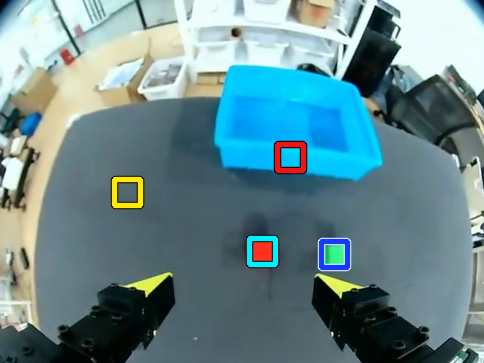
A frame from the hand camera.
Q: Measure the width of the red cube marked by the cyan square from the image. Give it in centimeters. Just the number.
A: 3.3
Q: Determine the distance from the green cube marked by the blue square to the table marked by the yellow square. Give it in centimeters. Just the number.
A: 31.3
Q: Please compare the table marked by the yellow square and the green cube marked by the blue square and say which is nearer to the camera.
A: green cube
